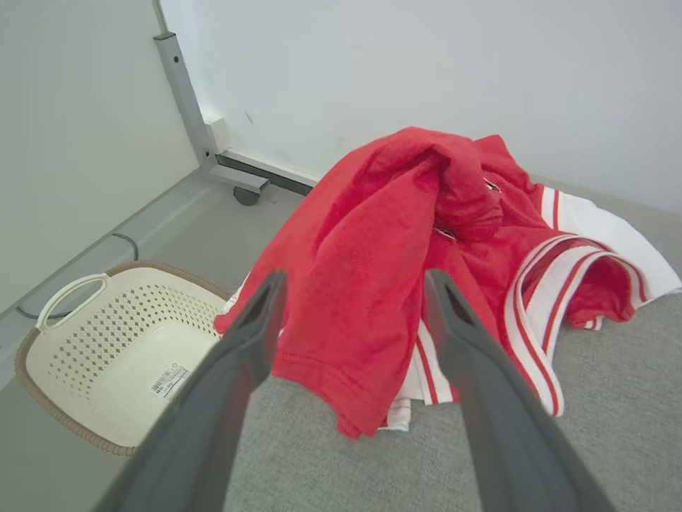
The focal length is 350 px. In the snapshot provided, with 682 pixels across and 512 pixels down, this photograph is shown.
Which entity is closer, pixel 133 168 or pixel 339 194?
pixel 339 194

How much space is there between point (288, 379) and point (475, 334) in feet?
0.481

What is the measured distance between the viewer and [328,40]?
60.1cm

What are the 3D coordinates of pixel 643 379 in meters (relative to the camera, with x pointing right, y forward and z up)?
(0.177, 0.196, -0.072)

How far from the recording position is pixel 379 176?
204mm

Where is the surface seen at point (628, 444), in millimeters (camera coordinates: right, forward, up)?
(149, 174, -98)

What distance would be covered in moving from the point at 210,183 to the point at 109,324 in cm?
50.1

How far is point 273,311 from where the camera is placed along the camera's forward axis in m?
0.090

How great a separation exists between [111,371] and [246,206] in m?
0.486

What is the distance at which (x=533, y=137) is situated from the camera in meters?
0.525

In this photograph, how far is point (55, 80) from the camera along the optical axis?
1.839 ft

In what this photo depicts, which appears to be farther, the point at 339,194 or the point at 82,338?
the point at 82,338

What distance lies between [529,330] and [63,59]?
2.524 ft

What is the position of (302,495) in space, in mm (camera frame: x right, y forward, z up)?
(-19, 177, -121)

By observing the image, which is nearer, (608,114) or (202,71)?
(608,114)

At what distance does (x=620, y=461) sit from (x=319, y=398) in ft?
0.525

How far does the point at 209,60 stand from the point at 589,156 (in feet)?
2.559

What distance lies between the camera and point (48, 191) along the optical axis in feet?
2.024

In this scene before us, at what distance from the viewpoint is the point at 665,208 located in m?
0.484

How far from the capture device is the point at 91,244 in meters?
0.721

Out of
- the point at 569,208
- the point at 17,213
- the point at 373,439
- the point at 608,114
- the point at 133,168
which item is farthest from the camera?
the point at 133,168

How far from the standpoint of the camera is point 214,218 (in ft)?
2.903

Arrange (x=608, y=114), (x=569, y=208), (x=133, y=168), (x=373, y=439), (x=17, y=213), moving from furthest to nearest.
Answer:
(x=133, y=168) > (x=17, y=213) > (x=608, y=114) > (x=569, y=208) > (x=373, y=439)
